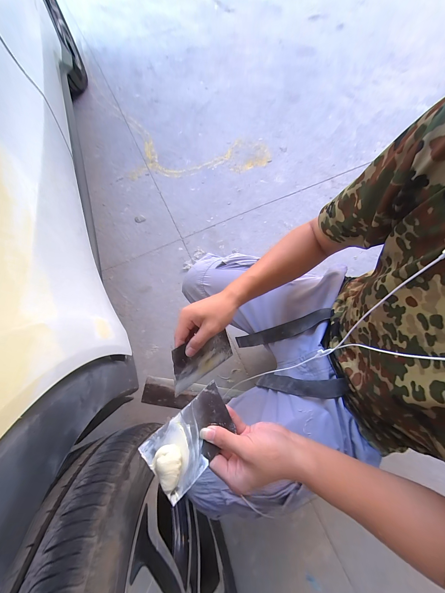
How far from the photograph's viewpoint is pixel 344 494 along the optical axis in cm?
25.0

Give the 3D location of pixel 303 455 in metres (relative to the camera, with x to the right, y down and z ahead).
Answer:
(0.103, 0.200, 0.261)

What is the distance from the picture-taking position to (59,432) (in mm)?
202

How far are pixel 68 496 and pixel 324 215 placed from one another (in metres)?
0.551

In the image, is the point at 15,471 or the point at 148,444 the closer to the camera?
the point at 15,471

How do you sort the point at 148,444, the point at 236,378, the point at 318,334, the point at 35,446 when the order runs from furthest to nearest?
the point at 236,378 → the point at 318,334 → the point at 148,444 → the point at 35,446

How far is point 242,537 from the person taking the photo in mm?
590

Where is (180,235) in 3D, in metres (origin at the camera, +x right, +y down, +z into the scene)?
(-0.195, -0.285, 0.970)

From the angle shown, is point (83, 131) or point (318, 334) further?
point (83, 131)

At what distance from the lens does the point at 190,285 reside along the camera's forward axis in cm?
56.9

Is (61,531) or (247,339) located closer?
(61,531)

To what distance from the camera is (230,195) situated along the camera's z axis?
1.059 meters

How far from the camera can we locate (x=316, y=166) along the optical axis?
113.4cm

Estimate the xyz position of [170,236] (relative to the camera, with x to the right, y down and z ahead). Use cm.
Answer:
(-24.1, -27.9, 96.7)

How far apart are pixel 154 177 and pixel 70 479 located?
4.049 feet

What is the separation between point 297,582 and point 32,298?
92.0cm

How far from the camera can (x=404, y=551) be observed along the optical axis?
0.794 ft

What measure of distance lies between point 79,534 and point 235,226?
984 millimetres

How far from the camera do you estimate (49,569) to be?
0.202 m

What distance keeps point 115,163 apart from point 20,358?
134.4 centimetres

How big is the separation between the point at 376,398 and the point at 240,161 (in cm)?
125.1

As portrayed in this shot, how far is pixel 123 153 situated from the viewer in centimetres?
118.4

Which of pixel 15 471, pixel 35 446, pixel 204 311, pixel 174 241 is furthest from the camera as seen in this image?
pixel 174 241
